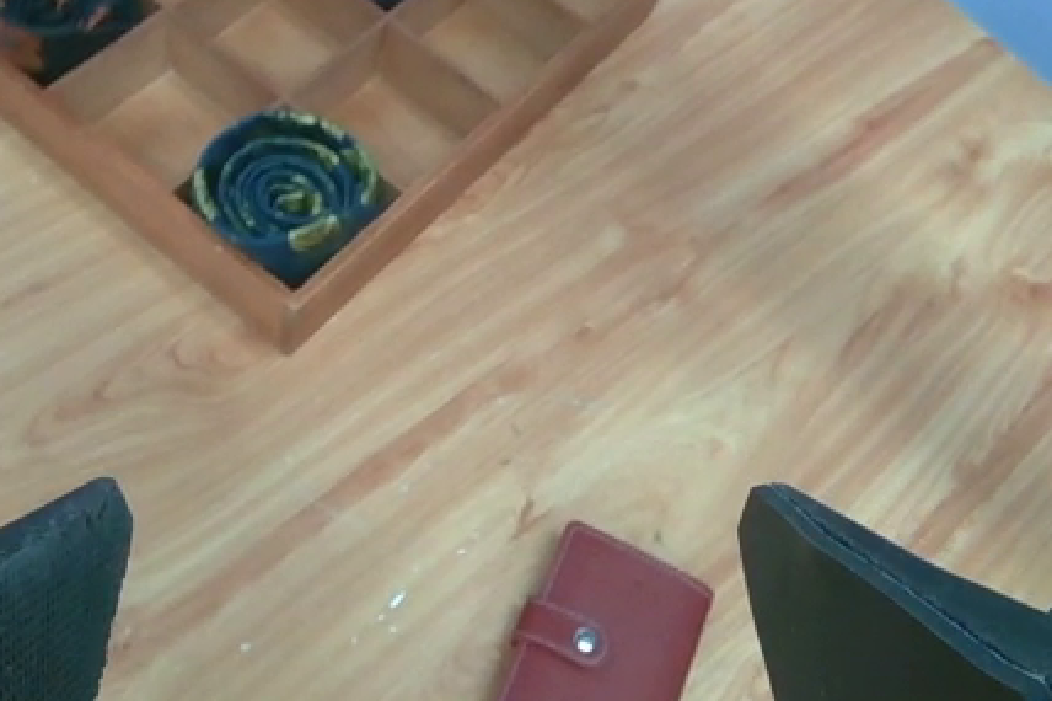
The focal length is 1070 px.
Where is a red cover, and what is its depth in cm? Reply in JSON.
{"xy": [615, 613], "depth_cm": 47.3}
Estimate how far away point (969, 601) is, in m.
0.10
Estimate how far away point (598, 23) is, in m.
0.61
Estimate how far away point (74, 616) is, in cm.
12.8
